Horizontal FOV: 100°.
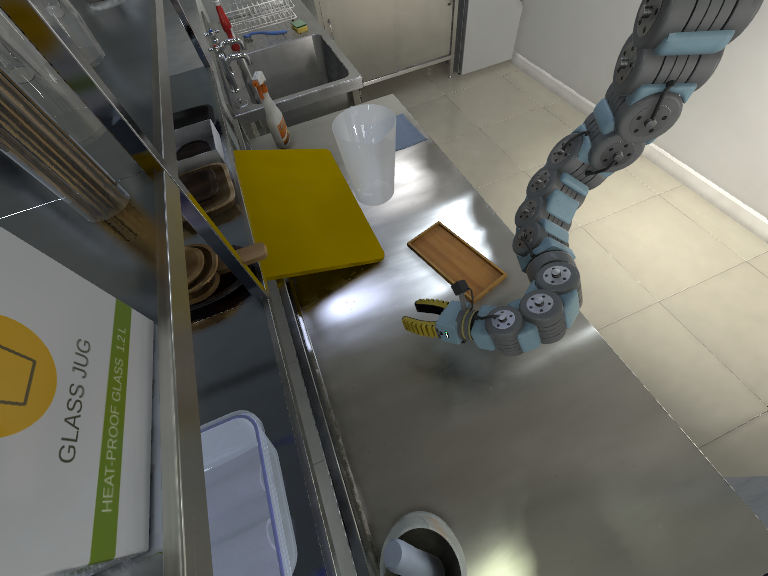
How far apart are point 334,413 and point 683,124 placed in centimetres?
271.4

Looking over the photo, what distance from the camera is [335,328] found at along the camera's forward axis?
2.935 feet

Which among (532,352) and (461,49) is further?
(461,49)

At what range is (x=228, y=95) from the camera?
149.8 cm

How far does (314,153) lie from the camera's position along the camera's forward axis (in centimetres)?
125.4

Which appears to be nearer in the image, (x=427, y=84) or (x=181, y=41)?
(x=181, y=41)

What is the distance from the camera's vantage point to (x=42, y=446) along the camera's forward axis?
0.14 m

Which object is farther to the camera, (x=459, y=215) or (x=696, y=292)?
(x=696, y=292)

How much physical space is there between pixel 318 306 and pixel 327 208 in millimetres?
342

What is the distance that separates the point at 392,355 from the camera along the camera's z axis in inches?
33.00

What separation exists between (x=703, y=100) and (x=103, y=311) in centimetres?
288.4

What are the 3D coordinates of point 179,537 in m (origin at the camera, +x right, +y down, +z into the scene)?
(-0.112, 0.137, 0.178)

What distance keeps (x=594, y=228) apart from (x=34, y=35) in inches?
94.43

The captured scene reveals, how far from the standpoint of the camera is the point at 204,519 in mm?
200

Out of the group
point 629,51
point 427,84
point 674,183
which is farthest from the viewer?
point 427,84

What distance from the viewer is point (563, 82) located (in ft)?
8.92

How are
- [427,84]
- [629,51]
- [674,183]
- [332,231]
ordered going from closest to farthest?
[629,51] → [332,231] → [674,183] → [427,84]

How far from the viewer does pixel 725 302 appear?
1.70 metres

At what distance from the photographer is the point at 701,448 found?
4.523 ft

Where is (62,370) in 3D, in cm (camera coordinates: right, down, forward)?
(-16.4, 4.2, 16.5)

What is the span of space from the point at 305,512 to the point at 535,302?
1.568ft

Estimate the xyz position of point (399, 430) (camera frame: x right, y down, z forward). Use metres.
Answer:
(0.036, 0.327, 0.743)

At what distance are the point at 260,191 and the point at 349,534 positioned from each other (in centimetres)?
95.3
